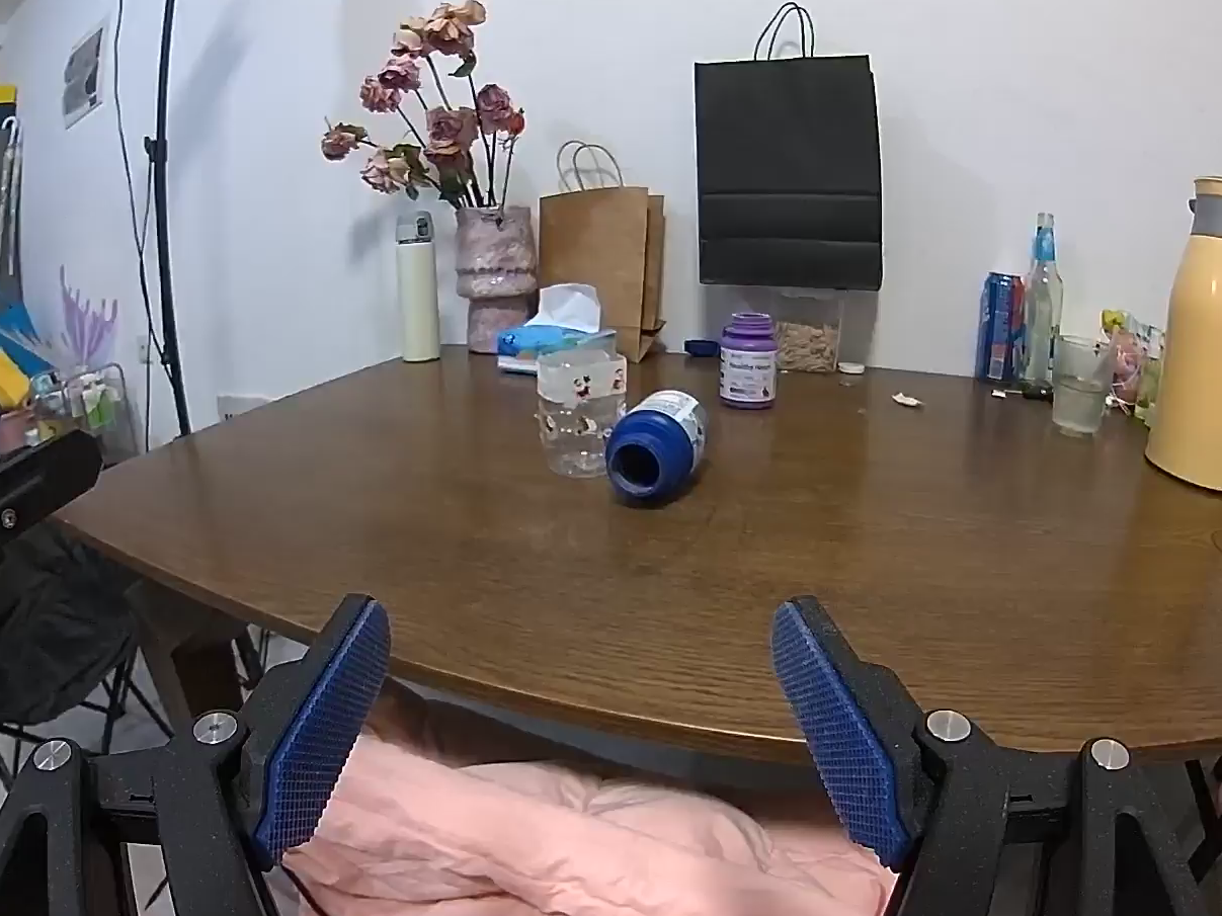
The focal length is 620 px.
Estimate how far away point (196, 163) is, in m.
1.27
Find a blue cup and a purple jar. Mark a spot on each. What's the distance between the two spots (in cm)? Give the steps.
Blue cup: pixel (654, 461), depth ~ 43.5 cm
Purple jar: pixel (748, 359), depth ~ 64.2 cm
Offset in the image plane ~ 16.0 cm
Depth offset = 64.2 - 43.5 = 20.7 cm
Distance = sqrt(offset in the image plane**2 + depth offset**2) = sqrt(16.0**2 + 20.7**2) = 26.2 cm
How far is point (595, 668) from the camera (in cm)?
26.4
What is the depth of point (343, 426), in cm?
63.2
